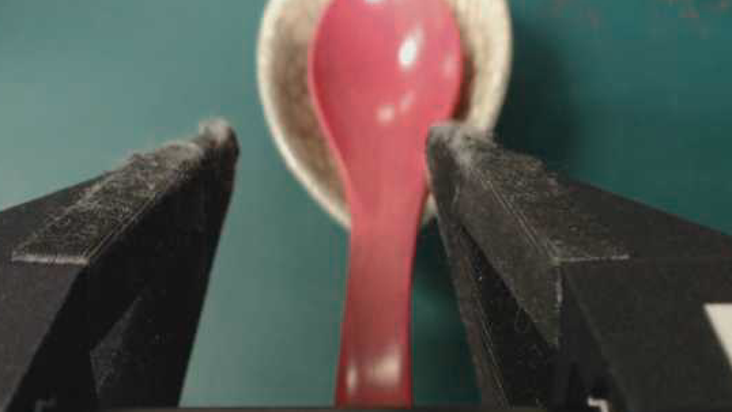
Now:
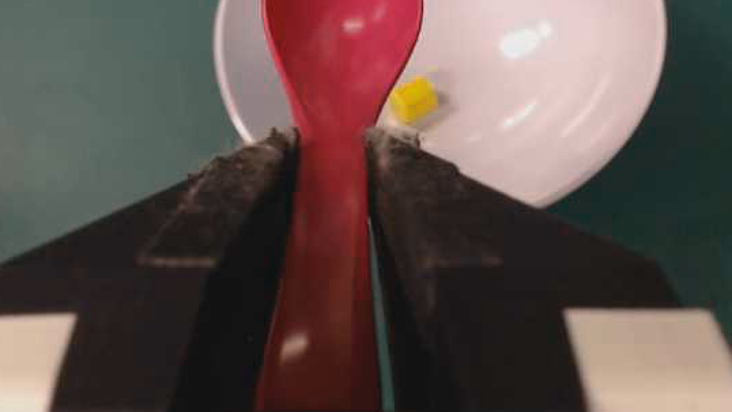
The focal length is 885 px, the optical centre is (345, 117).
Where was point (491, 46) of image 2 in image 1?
out of view
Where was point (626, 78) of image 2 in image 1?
out of view
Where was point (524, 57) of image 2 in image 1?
out of view
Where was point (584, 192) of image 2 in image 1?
out of view
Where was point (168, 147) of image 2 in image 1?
out of view
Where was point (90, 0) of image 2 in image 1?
out of view
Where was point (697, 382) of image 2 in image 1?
out of view
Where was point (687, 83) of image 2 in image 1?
out of view
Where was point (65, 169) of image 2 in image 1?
out of view
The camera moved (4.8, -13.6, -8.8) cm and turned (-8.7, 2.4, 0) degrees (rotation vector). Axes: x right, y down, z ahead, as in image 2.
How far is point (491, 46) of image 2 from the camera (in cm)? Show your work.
Match in image 1: out of view, so can't triangulate
Estimated depth ~ 34.8 cm
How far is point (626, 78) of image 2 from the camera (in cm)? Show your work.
Match in image 1: out of view, so can't triangulate
Estimated depth ~ 29.3 cm
